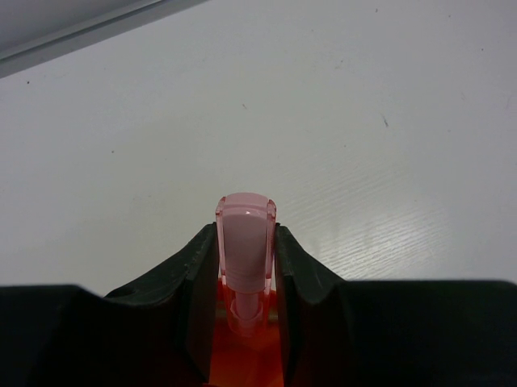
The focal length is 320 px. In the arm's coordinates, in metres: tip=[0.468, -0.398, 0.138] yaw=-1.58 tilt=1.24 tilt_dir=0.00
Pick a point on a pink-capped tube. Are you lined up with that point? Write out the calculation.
Pink-capped tube: at (245, 215)
Going straight down, the gripper lands at: (246, 233)
Gap right in the picture ≈ 0.001 m
Gap up in the picture ≈ 0.002 m
Picture right, in the arm's axes = (cos(yaw), sin(yaw)) = (cos(-1.58), sin(-1.58)) = (-0.009, -1.000)
Picture up, in the arm's axes = (-sin(yaw), cos(yaw)) = (1.000, -0.009)
Move = gap right × picture right + gap up × picture up = 0.001 × (-0.009, -1.000) + 0.002 × (1.000, -0.009) = (0.002, -0.001) m
Target = tip + move = (0.468, -0.398) + (0.002, -0.001) = (0.470, -0.399) m
Distance to move = √(0.002² + (-0.001)²) = 0.002 m
Lined up (within 0.02 m)? 0.002 < 0.02, so yes
